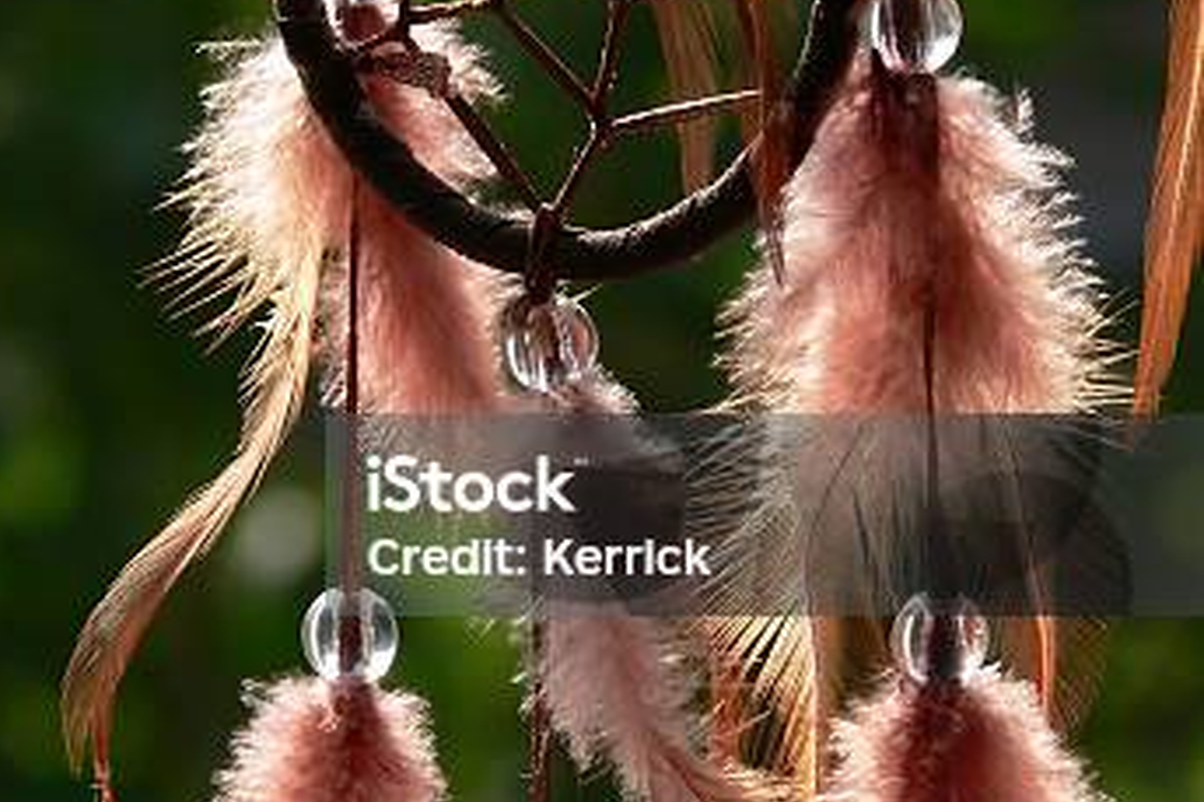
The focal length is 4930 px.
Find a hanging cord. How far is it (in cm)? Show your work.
Position in the image: (351, 450)
Endpoints: (348, 670), (355, 180)
Size in pixels = sqrt((355 - 348)^2 + (670 - 180)^2) = 490 px
Real size ≈ 4.6 cm
Distance = focal length * real size / size in pixels = 4930 * 4.6 / 490 = 46.3 cm
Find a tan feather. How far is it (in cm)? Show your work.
Position in the image: (197, 516)
Endpoints: (71, 747), (323, 243)
Size in pixels = sqrt((323 - 71)^2 + (747 - 243)^2) = 563 px
Real size ≈ 5.5 cm
Distance = focal length * real size / size in pixels = 4930 * 5.5 / 563 = 48.2 cm
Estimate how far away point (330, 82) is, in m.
0.462
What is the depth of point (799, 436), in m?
0.444
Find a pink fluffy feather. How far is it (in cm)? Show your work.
Position in the image: (922, 257)
Endpoints: (733, 334), (1069, 211)
Size in pixels = sqrt((1069 - 733)^2 + (334 - 211)^2) = 358 px
Real size ≈ 3.2 cm
Distance = focal length * real size / size in pixels = 4930 * 3.2 / 358 = 44.1 cm
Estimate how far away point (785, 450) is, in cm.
44.6
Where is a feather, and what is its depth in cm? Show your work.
Position in the image: (267, 281)
Endpoints: (78, 758), (421, 36)
Size in pixels = sqrt((421 - 78)^2 + (758 - 36)^2) = 799 px
Real size ≈ 7.8 cm
Distance = focal length * real size / size in pixels = 4930 * 7.8 / 799 = 48.1 cm
